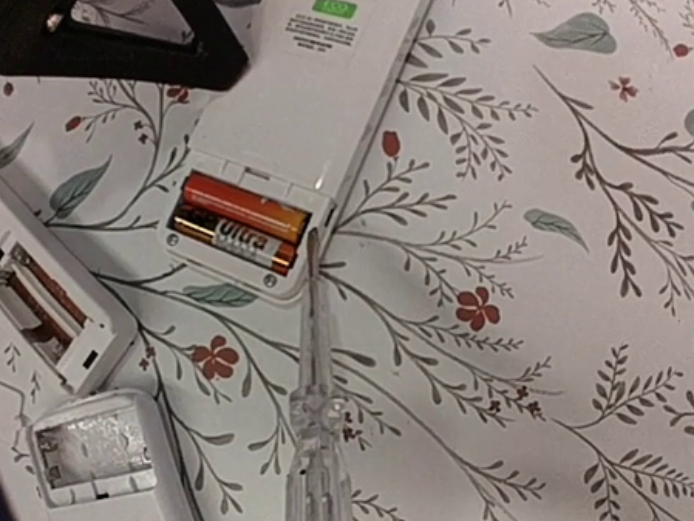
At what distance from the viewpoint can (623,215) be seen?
16.7 centimetres

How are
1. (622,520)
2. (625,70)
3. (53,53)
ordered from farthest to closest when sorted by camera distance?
(625,70) > (622,520) > (53,53)

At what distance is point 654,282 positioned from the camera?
16.2 centimetres

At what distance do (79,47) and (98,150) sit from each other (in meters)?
0.065

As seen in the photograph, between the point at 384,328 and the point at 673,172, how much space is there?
0.121 m

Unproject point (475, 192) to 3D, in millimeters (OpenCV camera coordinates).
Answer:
(43, -23, 173)

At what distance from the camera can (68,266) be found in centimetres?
16.5

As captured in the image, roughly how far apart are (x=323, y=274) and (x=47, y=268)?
9.6cm

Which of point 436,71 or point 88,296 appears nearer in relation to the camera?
point 88,296

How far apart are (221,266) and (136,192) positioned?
53 mm

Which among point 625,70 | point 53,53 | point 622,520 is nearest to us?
point 53,53

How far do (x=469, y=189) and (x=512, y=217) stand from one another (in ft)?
0.056

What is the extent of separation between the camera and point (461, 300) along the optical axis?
16.7cm

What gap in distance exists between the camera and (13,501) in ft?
0.555

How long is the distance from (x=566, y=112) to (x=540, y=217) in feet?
0.136

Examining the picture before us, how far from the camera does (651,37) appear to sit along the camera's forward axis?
0.578 feet

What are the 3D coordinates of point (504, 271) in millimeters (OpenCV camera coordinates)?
(51, 3, 168)

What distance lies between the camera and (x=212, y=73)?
0.532 ft

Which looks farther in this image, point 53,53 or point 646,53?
point 646,53

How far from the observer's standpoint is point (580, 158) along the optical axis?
0.171 meters

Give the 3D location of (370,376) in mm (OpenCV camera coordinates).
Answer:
(8, 37, 166)

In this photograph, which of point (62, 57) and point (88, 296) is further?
point (88, 296)

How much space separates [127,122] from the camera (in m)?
0.190
